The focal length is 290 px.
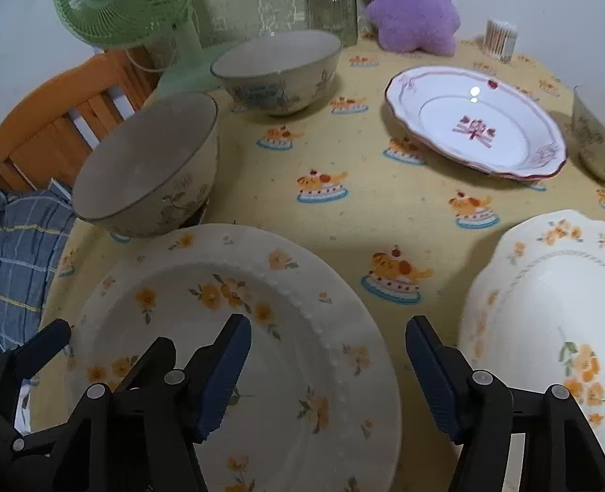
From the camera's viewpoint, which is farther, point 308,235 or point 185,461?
point 308,235

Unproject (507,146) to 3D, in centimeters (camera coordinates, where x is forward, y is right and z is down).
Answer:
(20.4, 18.7, -9.3)

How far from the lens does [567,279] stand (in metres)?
0.129

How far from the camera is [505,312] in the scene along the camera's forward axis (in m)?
0.128

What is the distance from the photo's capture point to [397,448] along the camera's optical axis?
0.304ft

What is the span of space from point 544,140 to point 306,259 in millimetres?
246

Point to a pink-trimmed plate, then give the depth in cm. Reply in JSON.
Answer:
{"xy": [474, 120], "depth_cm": 22.6}

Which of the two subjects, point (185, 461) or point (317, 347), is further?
point (317, 347)

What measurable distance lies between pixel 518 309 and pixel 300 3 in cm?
52.0

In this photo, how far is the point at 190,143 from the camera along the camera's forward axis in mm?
201

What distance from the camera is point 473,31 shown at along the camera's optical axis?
0.349 meters

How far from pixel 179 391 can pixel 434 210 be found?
0.187 meters

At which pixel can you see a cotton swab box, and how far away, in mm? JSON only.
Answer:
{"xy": [499, 38], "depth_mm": 284}

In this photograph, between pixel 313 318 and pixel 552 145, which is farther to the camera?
pixel 552 145

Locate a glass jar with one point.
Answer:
(332, 3)

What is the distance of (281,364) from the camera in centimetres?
14.1

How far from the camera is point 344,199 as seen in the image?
0.203 metres

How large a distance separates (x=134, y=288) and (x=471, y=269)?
0.215 m

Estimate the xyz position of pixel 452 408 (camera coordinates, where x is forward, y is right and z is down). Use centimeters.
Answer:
(6.3, 4.1, 4.6)

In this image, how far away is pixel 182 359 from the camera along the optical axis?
15.5cm

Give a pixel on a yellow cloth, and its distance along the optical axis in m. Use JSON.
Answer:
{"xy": [343, 202], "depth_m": 0.202}
